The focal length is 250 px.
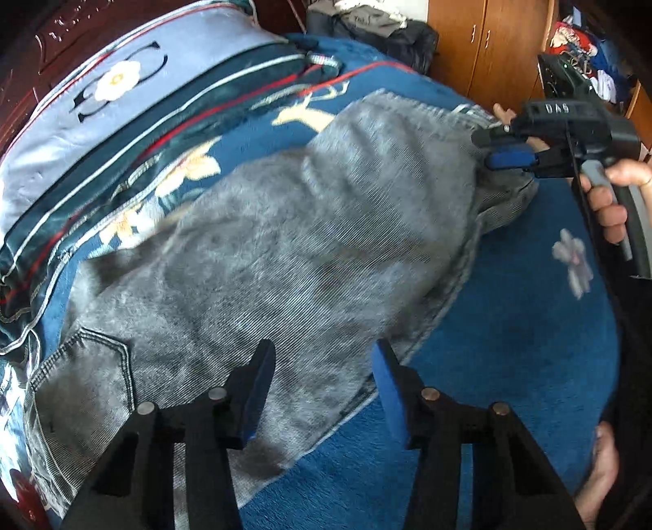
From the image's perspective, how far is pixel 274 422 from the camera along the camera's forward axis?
0.406 ft

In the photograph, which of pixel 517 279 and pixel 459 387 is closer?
pixel 459 387

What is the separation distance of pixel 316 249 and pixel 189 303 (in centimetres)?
9.2

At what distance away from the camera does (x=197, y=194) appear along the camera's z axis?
0.757 feet

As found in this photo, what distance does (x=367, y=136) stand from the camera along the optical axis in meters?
0.209

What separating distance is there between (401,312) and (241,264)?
0.110m

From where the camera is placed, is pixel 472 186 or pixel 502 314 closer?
pixel 502 314

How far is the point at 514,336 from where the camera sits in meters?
0.147

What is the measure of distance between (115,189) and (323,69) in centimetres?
36.2

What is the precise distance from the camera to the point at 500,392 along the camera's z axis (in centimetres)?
13.1

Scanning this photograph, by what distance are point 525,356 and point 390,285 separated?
0.415ft

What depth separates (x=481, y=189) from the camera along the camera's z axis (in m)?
0.190

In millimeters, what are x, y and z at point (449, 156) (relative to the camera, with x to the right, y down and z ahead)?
(124, -121, 200)

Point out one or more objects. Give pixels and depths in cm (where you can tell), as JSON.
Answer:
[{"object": "blue blanket", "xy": [509, 326], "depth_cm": 15.1}, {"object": "stitched pocket", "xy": [82, 374]}]

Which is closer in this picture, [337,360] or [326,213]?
[337,360]

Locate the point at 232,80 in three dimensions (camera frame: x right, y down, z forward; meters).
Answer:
(-0.124, -0.278, 0.250)

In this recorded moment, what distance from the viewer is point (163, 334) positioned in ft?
0.435

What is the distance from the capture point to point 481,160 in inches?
8.21
